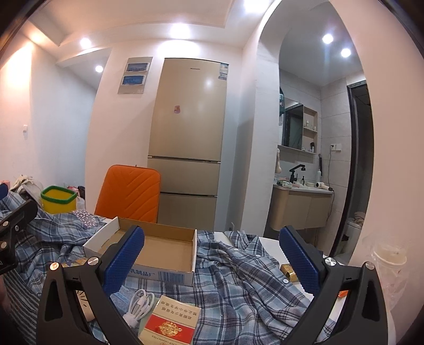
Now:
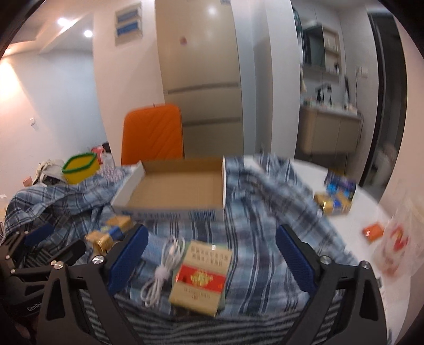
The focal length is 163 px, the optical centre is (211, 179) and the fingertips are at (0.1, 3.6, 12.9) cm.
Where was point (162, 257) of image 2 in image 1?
[129, 306]
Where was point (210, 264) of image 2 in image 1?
[179, 317]
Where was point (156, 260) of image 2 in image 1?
[123, 308]
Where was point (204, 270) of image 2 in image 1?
[173, 322]
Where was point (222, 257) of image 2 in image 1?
[191, 313]
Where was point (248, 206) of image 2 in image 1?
[216, 274]
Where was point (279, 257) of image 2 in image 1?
[246, 317]
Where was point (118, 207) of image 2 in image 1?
[89, 251]
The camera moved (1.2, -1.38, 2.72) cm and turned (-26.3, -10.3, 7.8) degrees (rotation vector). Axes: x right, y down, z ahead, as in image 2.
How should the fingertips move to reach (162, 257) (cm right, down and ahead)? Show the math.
Match in image 1: (129, 306)
Lens distortion: too large to triangulate
Depth ≈ 21.0 cm
Right of the camera ≈ -7.3 cm
Down from the camera ≈ 11.5 cm
Offset = (right, down, depth) - fingertips = (-7.3, 11.5, 21.0) - (0.1, 3.6, 12.9) = (-7.4, 7.9, 8.1) cm
If I closed now, would that point be between the fingertips? no
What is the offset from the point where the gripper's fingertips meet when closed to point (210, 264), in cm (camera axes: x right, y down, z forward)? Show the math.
Match in image 1: (179, 317)
Lens distortion: too large to triangulate
Depth ≈ 17.6 cm
Right of the camera ≈ -0.2 cm
Down from the camera ≈ 10.2 cm
Offset = (right, down, depth) - fingertips = (-0.2, 10.2, 17.6) - (0.1, 3.6, 12.9) = (-0.3, 6.6, 4.7) cm
If I closed now, would that point be between the fingertips? no
